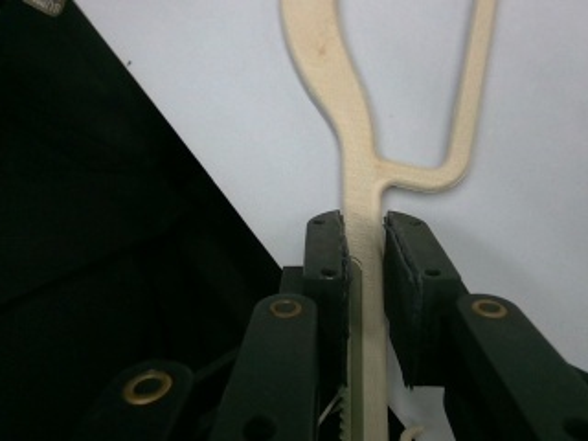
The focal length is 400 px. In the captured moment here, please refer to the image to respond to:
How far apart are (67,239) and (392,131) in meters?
0.153

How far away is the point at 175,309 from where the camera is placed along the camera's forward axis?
7.96 inches

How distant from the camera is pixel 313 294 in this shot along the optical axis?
71 millimetres

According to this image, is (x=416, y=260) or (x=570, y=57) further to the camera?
(x=570, y=57)

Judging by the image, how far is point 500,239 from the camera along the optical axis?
4.08 inches

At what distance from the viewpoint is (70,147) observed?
220 millimetres

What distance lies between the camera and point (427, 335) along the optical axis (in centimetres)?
6.8

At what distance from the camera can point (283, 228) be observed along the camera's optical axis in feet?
0.375

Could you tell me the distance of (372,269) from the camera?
0.089 m

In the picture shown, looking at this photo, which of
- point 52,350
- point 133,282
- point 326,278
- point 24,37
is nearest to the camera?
point 326,278

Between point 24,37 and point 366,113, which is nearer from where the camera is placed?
point 366,113

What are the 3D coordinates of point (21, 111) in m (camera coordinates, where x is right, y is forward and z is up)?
(-0.151, 0.235, 0.061)

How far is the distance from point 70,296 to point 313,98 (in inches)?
5.34

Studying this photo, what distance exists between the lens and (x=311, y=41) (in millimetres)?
124

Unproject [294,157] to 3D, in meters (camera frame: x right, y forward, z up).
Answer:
(0.001, 0.119, 0.019)

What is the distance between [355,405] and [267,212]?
5.7cm

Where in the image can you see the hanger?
(359,184)

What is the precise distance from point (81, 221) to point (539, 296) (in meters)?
0.190
